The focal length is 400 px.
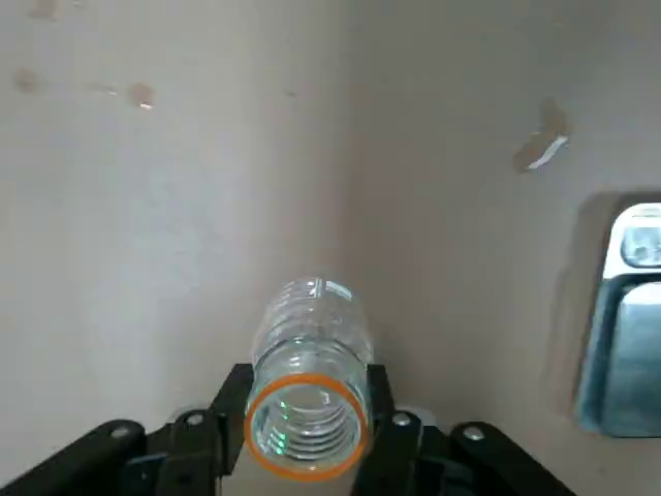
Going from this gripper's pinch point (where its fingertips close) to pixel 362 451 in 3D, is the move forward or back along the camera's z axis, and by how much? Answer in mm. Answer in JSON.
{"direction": "back", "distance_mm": 20}

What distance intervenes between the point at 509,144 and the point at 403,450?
0.272 metres

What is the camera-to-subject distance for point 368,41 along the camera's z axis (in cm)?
28.1

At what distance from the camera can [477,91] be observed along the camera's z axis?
29.1 cm

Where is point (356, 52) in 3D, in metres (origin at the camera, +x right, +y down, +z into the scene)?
(0.017, -0.143, 0.283)

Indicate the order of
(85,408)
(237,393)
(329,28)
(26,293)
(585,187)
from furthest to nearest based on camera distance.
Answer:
(85,408) → (26,293) → (585,187) → (329,28) → (237,393)

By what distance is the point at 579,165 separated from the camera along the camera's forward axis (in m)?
0.305

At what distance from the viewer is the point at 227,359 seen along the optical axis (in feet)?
1.157

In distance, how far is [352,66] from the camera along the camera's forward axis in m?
0.286

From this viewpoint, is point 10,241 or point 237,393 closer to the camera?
point 237,393

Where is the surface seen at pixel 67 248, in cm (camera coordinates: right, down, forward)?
(-21.5, -0.4, 32.3)

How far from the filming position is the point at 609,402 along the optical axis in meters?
0.323

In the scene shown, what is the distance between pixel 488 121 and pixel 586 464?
1.124ft

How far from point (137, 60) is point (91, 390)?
285mm

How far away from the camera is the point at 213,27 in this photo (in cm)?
27.8

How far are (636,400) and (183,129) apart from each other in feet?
1.364

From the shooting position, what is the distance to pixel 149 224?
12.52 inches

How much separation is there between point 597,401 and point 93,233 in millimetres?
434

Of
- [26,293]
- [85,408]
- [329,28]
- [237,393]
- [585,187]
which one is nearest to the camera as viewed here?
[237,393]

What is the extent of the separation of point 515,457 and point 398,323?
252 mm

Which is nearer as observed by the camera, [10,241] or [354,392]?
[354,392]

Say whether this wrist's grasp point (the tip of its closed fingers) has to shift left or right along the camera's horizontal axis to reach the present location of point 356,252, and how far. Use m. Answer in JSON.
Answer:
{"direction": "right", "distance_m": 0.028}

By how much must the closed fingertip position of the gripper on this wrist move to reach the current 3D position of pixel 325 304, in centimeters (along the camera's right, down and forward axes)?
(0.5, -2.6, 3.7)

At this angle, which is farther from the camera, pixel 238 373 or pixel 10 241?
pixel 10 241

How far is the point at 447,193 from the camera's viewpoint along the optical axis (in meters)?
0.312

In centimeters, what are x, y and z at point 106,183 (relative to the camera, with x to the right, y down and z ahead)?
(-17.5, -5.5, 30.8)

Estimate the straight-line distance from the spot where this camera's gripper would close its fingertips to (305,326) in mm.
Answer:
23
